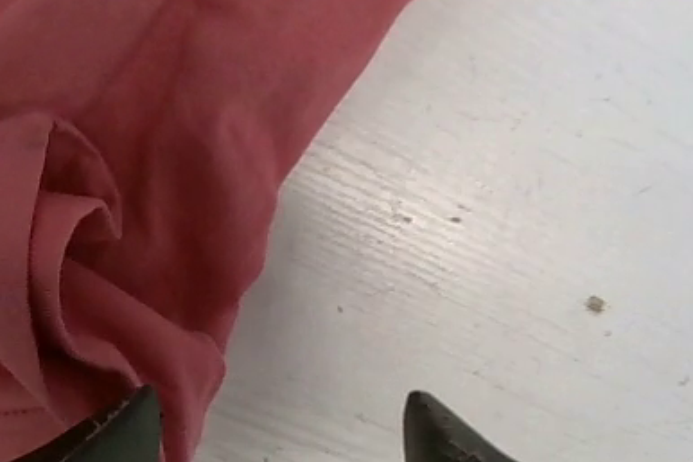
<question>From the tips of the fingers, how far is it to the salmon-red cloth at (27,106)? A rough figure will do.</question>
<answer>roughly 98 mm</answer>
